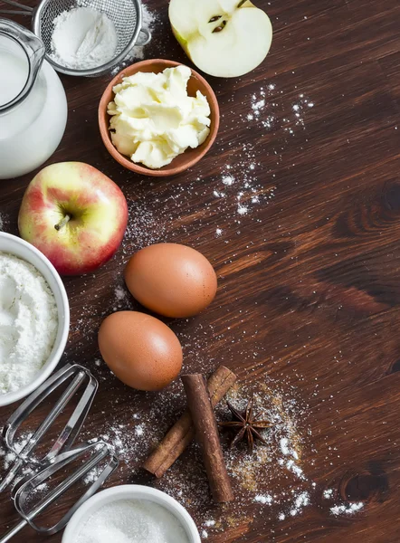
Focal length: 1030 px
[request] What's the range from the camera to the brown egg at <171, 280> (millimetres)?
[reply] 621 millimetres, roughly.
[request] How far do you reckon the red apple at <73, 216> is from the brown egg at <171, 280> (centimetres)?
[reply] 7.3 centimetres
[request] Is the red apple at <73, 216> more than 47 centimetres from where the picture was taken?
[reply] yes
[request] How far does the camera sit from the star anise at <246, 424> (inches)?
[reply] Depth: 25.4 inches.
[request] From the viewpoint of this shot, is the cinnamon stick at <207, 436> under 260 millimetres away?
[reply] no
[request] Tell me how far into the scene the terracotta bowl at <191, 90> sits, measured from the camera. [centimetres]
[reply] 66.5 centimetres from the camera.
